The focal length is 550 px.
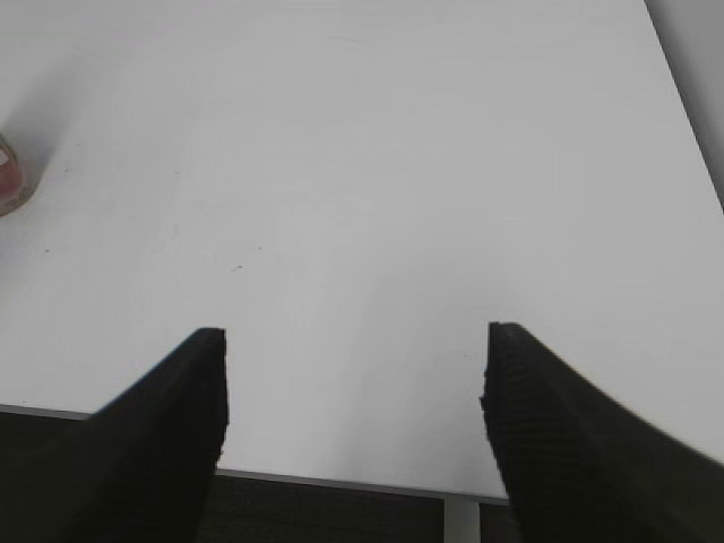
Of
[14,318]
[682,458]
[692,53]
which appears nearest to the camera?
[682,458]

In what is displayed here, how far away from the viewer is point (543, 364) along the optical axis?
0.097m

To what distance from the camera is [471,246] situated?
40.5cm

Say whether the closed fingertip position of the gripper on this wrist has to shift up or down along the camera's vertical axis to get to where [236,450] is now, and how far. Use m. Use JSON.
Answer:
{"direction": "down", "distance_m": 0.090}

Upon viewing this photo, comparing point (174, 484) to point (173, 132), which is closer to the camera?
point (174, 484)

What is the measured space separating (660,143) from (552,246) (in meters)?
0.153

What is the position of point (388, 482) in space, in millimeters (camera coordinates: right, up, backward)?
(13, -130, -313)

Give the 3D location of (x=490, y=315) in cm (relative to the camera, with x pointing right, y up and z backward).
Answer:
(8.4, -4.3, -37.3)

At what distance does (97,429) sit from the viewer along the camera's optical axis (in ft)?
0.263

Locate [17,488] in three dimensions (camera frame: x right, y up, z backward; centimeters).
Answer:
(-4.1, -2.8, -6.6)

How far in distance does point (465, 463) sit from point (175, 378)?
0.859 ft

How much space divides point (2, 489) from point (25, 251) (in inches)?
15.17

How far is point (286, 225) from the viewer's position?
41.4 centimetres

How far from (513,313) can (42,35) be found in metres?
0.508

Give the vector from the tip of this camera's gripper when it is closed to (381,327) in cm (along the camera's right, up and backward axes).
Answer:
(1.2, -2.5, -24.6)

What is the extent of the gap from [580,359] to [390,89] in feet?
0.930

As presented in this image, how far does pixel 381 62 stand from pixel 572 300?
0.285 metres

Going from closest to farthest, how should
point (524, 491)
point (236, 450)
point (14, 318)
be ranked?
point (524, 491) → point (236, 450) → point (14, 318)

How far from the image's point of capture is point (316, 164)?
0.449 meters

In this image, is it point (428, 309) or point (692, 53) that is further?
point (692, 53)

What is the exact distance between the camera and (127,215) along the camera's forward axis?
1.367ft

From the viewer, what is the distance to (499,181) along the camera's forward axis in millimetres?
441

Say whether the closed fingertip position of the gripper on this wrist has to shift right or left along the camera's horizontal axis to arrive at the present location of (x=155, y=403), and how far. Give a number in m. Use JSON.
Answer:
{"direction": "left", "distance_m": 0.031}

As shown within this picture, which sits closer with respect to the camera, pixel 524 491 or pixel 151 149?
pixel 524 491

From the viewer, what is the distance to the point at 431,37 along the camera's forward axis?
0.547 meters

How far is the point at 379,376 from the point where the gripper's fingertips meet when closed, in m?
0.233

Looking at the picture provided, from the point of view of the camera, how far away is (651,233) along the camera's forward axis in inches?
16.29
